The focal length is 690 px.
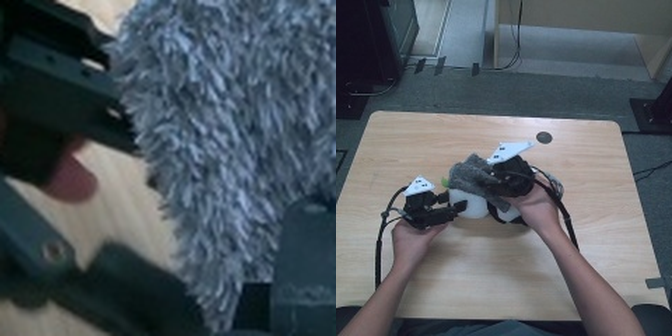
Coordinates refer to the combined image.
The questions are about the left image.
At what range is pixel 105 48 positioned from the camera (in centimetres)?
22.8

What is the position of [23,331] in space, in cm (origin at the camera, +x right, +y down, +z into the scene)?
(-5.3, 6.3, 28.0)

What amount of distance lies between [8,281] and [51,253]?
11 mm

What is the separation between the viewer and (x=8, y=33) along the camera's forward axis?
0.217m

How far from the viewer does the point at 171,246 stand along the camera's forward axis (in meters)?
0.293

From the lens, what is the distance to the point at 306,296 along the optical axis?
0.246ft

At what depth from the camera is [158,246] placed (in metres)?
0.294

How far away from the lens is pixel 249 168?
0.108m

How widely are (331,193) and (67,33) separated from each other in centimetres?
14.5

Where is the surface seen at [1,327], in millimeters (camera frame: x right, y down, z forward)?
(-61, 62, 282)

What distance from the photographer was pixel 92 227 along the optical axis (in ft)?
1.001

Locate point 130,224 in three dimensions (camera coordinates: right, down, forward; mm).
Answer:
(-14, 24, 303)

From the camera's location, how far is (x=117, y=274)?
169 millimetres

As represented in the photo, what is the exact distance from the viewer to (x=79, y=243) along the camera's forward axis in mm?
301
